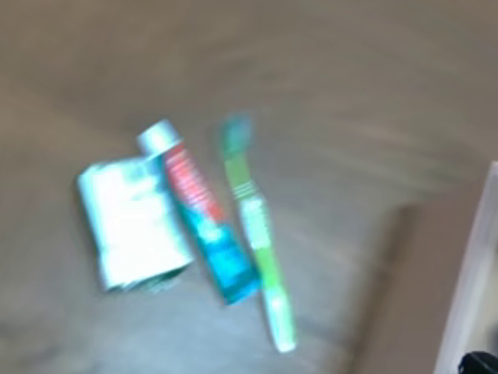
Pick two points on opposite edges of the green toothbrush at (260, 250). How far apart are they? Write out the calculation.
Physical size: about 19.3 cm
Edges: (231, 116), (282, 352)
Size in the image = sqrt((282 - 231)^2 + (352 - 116)^2) = 241 px
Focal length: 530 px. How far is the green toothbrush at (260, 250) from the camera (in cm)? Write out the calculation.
Distance = focal length * physical size / size in the image = 530 * 19.3 / 241 = 42.4 cm
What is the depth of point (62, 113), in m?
0.415
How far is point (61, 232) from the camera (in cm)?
38.6
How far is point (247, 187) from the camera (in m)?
0.430
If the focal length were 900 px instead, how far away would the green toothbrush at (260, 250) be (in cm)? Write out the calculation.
Distance = focal length * physical size / size in the image = 900 * 19.3 / 241 = 72.1 cm
